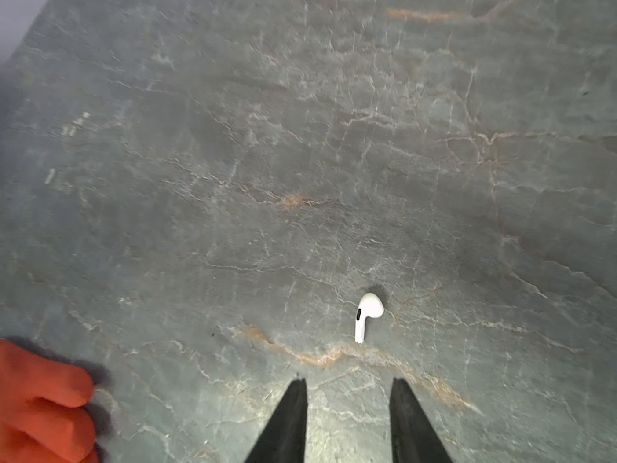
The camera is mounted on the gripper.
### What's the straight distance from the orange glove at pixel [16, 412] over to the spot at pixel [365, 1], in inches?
Estimated: 16.7 in.

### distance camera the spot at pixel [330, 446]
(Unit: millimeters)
Approximately 200 mm.

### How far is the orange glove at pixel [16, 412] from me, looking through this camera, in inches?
Roughly 10.7 in.

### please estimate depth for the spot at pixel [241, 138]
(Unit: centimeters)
Maybe 26.8 cm.

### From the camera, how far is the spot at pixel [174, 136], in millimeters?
The depth is 295 mm.

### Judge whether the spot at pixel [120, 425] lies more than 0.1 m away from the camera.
yes

